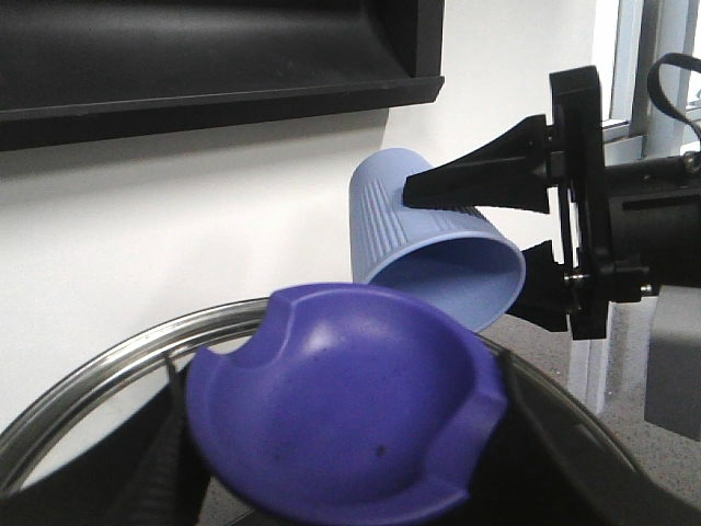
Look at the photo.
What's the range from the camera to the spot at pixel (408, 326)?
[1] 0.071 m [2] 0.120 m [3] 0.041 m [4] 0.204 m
2

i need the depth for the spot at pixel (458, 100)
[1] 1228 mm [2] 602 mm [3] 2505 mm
2

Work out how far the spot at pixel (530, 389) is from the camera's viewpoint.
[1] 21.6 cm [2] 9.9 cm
2

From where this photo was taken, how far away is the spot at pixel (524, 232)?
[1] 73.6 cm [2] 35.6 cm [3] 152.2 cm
1

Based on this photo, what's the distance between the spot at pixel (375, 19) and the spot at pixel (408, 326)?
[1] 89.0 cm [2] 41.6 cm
2

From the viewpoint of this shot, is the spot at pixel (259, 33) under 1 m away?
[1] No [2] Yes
2

